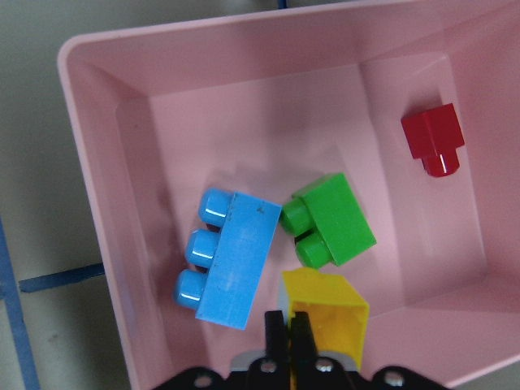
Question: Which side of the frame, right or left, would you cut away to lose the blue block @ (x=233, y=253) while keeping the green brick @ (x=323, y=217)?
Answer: left

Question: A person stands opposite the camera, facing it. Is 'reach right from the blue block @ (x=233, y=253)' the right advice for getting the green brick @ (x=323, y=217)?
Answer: no

